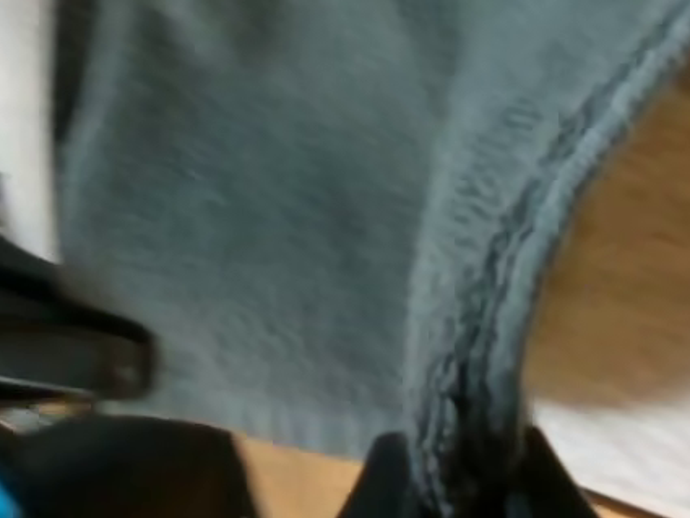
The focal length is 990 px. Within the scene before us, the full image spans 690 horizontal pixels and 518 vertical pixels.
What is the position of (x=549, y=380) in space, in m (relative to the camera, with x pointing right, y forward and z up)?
(0.052, 0.249, -0.031)

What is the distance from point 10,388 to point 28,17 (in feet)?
0.711

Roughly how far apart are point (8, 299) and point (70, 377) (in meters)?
0.028

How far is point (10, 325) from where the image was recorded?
281mm

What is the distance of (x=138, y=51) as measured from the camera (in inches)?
13.24

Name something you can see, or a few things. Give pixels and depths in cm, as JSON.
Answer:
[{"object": "towel", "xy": [275, 161], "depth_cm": 29.6}]

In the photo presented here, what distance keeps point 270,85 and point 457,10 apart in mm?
81

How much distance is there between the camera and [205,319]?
305mm

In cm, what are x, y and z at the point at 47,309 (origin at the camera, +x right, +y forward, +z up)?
(-8.3, 28.7, -1.4)

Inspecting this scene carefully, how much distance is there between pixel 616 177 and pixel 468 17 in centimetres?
5.1

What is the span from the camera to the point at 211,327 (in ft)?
0.998

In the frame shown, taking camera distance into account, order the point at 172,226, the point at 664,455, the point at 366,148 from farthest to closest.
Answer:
the point at 172,226, the point at 366,148, the point at 664,455

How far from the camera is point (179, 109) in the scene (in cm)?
32.5

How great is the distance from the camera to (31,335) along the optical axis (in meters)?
0.284

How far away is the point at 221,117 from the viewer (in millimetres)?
311

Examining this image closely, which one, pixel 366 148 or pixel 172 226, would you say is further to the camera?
pixel 172 226

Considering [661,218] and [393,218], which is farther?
[393,218]

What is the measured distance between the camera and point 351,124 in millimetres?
271
